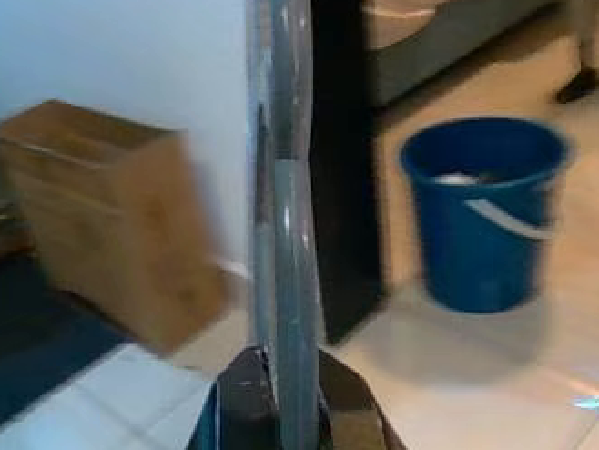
Q1. What's the distance from my viewpoint to pixel <295, 163>? [centimeters] Reply in plain English.
A1. The distance between the lens and pixel <295, 163> is 8.4 centimeters.

Q2. How far do you reckon pixel <295, 163> is from pixel <294, 332>? [centimeters] Reply in plain English.
A2. Between pixel <295, 163> and pixel <294, 332>, the distance is 1.9 centimeters.

Q3. Can you tell how far pixel <294, 173> is from the camera? [centimeters] Reply in plain English.
A3. From the viewpoint of this photo, pixel <294, 173> is 8.3 centimeters away.

